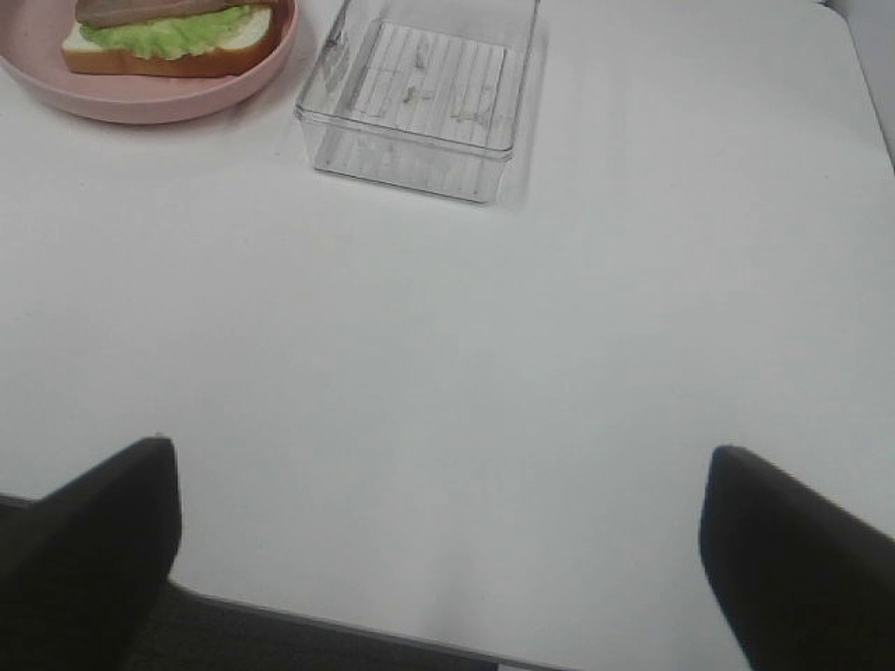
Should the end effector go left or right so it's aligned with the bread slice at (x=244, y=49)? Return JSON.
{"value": "left"}
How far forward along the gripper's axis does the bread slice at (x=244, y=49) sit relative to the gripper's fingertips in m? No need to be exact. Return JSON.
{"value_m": 0.40}
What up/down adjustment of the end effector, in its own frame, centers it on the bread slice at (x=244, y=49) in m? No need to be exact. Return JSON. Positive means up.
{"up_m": 0.07}
